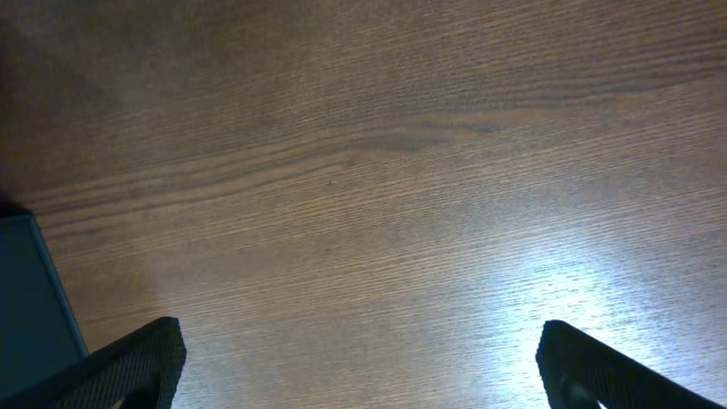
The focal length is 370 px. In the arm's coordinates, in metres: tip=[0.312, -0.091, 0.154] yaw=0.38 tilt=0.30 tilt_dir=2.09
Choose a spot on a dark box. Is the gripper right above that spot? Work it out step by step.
Dark box: at (34, 295)
Where the gripper would land: (371, 222)
Gap right in the picture ≈ -0.235 m
Gap up in the picture ≈ -0.052 m
Picture right, in the arm's axes = (cos(yaw), sin(yaw)) = (cos(0.38), sin(0.38)) = (0.929, 0.371)
Picture up, in the arm's axes = (-sin(yaw), cos(yaw)) = (-0.371, 0.929)
Move = gap right * picture right + gap up * picture up = -0.235 * (0.929, 0.371) + (-0.052) * (-0.371, 0.929) = (-0.199, -0.135) m
Goal = tip + move = (0.312, -0.091) + (-0.199, -0.135) = (0.113, -0.226) m
Length of the move = sqrt((-0.199)^2 + (-0.135)^2) = 0.240 m
Lined up (within 0.02 m)? 0.240 >= 0.02, so no
